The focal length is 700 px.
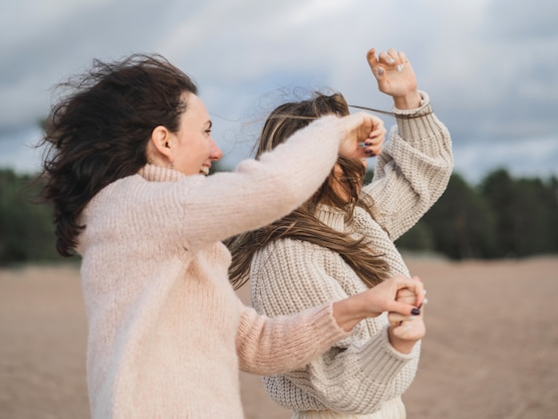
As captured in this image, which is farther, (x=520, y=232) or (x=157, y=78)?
(x=520, y=232)

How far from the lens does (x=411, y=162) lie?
8.71 ft

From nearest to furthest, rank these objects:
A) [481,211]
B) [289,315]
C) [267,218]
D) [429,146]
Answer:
[267,218] → [289,315] → [429,146] → [481,211]

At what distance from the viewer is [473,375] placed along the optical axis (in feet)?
32.2

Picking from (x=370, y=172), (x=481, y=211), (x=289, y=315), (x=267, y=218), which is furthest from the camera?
(x=481, y=211)

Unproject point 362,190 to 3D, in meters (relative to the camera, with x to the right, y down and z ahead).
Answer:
(0.33, -0.07, 2.72)

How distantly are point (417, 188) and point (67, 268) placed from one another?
27786mm

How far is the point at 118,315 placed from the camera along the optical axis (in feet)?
5.68

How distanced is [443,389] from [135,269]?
8314mm

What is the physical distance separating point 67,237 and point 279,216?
0.60 m

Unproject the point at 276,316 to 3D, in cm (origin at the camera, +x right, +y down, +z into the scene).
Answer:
(-1, 33, 220)

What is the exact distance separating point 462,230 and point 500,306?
30.3m

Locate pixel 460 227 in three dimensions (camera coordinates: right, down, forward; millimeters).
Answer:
(11602, 1157, 44796)

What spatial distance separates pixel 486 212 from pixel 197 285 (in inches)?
1764

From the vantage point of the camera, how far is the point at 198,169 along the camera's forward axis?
2014mm

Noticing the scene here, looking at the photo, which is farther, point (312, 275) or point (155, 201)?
point (312, 275)

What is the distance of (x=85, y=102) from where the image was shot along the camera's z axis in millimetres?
1907

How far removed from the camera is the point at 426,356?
37.2ft

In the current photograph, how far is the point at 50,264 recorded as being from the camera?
101 feet

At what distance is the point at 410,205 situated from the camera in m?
2.75

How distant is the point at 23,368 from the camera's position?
9857 millimetres

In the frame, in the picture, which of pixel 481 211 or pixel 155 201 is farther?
pixel 481 211

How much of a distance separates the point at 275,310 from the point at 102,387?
672 millimetres
